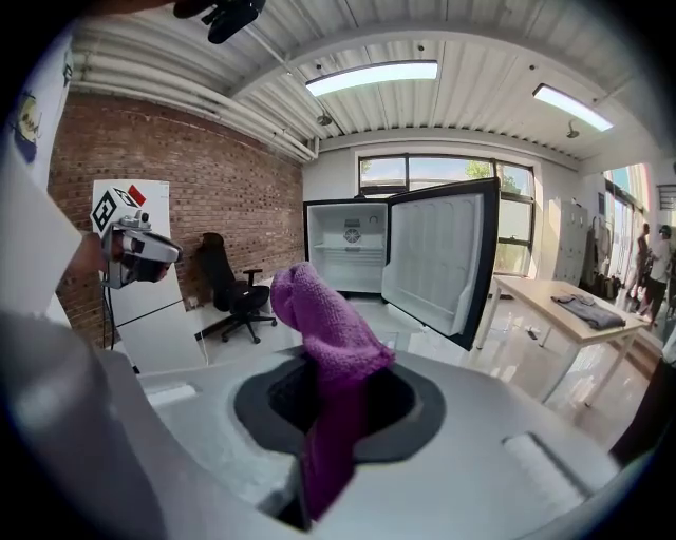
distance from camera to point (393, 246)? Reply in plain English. About 1.9 feet from the camera.
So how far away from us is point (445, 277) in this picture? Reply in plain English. Somewhere near 1.3 feet.
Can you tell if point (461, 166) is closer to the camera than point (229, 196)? No
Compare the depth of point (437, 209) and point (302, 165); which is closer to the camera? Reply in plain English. point (437, 209)
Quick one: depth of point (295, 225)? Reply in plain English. The depth is 9.6 feet.
